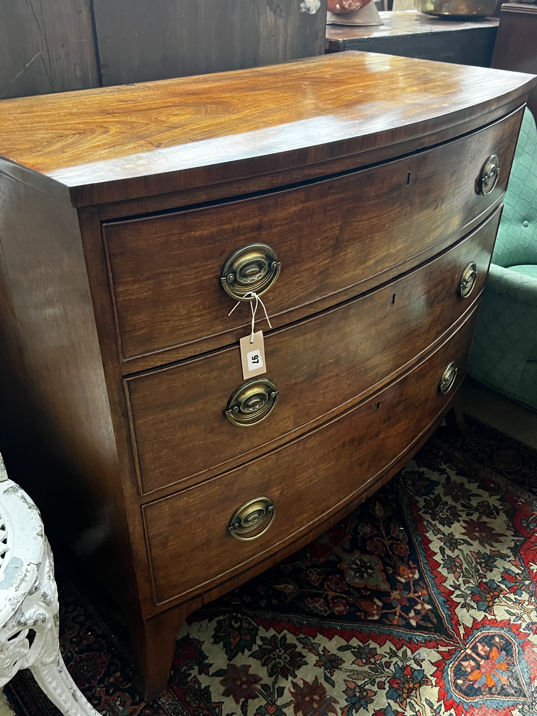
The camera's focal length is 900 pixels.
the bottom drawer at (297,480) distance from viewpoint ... 5 feet
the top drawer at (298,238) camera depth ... 4 feet
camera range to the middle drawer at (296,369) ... 5 feet
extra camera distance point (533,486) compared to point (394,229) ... 2 feet
